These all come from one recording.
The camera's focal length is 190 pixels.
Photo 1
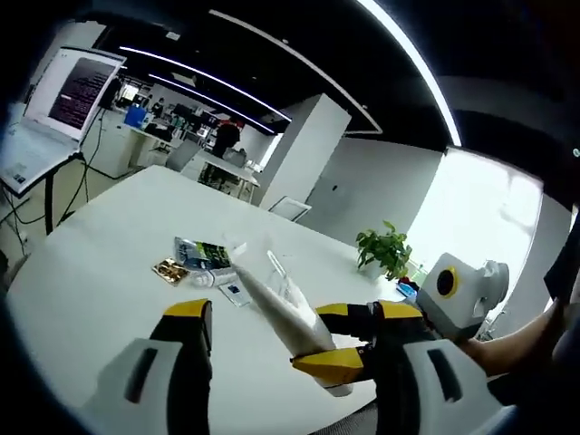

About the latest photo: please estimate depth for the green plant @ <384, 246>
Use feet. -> 3.2
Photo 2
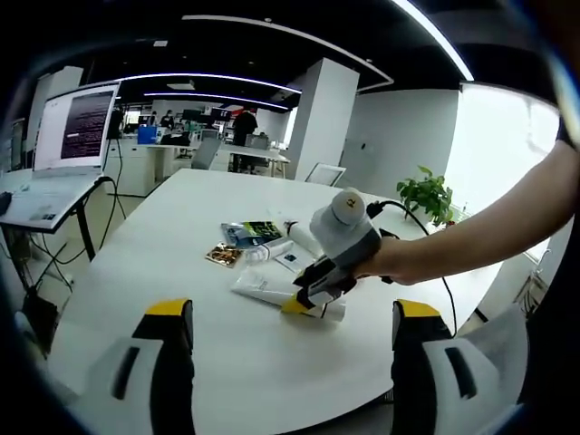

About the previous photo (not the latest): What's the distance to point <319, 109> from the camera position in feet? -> 9.0
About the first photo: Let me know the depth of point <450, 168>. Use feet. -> 6.6
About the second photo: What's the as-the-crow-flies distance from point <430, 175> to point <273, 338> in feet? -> 3.9
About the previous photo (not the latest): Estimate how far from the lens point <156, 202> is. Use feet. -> 1.7
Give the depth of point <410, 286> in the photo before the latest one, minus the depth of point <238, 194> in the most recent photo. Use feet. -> 1.3
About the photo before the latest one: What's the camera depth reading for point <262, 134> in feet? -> 19.3
